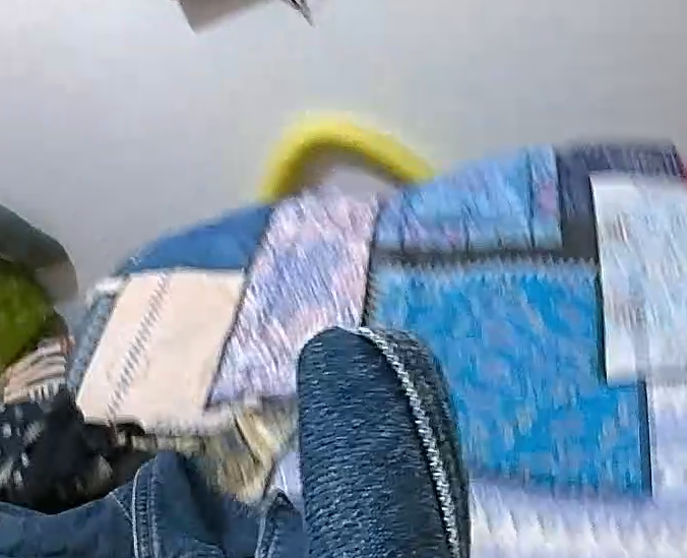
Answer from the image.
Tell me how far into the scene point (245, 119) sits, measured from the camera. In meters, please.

about 1.456 meters

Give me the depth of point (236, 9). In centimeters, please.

about 131.2 centimeters

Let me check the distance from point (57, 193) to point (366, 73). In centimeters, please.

about 90.4 centimeters

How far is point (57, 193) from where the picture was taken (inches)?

about 64.4 inches

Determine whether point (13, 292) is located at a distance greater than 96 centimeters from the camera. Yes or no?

yes

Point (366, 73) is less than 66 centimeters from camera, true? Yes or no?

no

